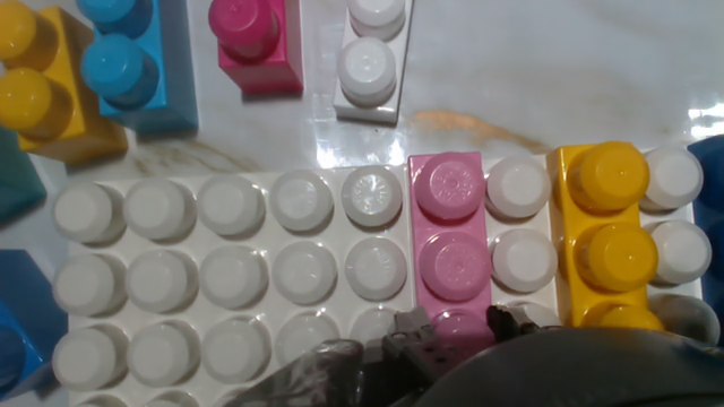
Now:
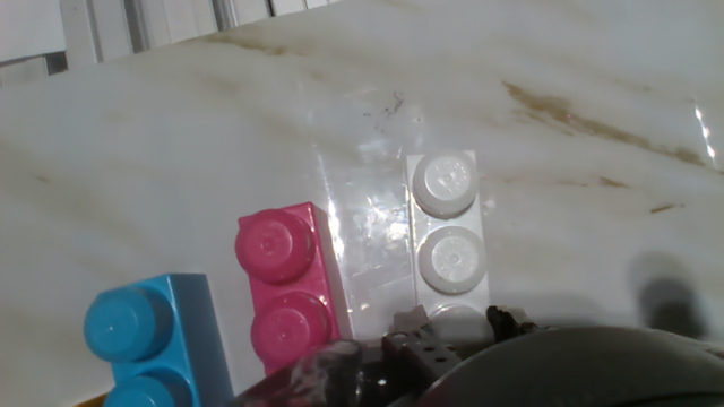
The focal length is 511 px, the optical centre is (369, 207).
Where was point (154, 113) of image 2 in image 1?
out of view
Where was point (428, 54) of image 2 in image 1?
out of view
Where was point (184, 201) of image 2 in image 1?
out of view
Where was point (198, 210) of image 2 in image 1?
out of view
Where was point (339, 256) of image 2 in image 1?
out of view
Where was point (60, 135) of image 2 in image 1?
out of view
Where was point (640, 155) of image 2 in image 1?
out of view
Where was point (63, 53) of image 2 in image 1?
out of view
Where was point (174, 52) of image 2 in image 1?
out of view
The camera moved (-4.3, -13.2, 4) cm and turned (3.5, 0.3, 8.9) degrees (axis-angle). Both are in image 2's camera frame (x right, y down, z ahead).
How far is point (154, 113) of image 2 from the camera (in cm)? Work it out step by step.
Match in image 1: out of view, so can't triangulate
Depth ≈ 25.2 cm
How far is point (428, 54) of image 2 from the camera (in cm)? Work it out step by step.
Match in image 1: out of view, so can't triangulate
Depth ≈ 24.9 cm
